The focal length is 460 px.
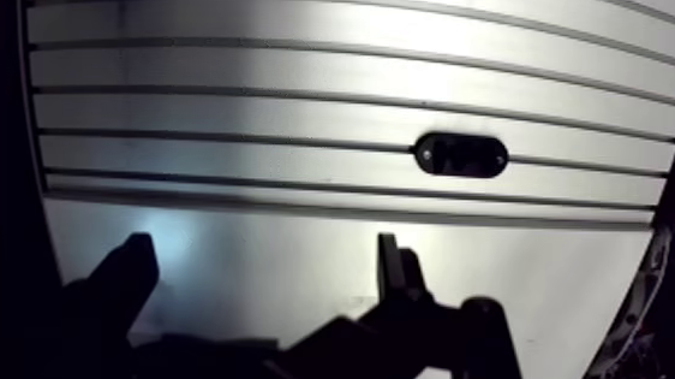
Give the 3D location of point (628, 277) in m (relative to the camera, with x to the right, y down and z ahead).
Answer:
(0.415, 0.125, 0.553)

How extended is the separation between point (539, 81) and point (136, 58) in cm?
42.1

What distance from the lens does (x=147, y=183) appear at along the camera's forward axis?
48.8 centimetres

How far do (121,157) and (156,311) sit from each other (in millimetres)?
213

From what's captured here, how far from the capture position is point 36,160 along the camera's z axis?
0.469 metres

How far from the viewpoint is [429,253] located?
524mm

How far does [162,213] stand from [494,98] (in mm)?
382

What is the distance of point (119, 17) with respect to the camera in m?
0.405

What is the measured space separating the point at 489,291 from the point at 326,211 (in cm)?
23.6

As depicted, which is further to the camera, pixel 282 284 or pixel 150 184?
pixel 282 284

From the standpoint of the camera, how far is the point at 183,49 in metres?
0.425

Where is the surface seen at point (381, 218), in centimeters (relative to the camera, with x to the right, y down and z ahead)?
(4.8, 3.2, 50.8)

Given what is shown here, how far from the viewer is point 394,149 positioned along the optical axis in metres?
0.483

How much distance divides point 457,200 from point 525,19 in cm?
21.3

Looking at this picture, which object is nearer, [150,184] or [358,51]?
[358,51]

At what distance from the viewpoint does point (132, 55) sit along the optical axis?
42.5 cm

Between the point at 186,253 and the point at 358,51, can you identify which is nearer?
the point at 358,51

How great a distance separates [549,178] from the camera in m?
0.496

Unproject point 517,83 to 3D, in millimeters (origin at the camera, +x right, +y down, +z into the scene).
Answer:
(187, -111, 447)

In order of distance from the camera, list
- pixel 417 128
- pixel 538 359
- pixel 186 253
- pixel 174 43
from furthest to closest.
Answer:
1. pixel 538 359
2. pixel 186 253
3. pixel 417 128
4. pixel 174 43

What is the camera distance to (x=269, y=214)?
0.498 metres

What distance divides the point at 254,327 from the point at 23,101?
1.324 ft

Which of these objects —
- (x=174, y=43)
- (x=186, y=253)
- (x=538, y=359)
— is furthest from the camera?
(x=538, y=359)
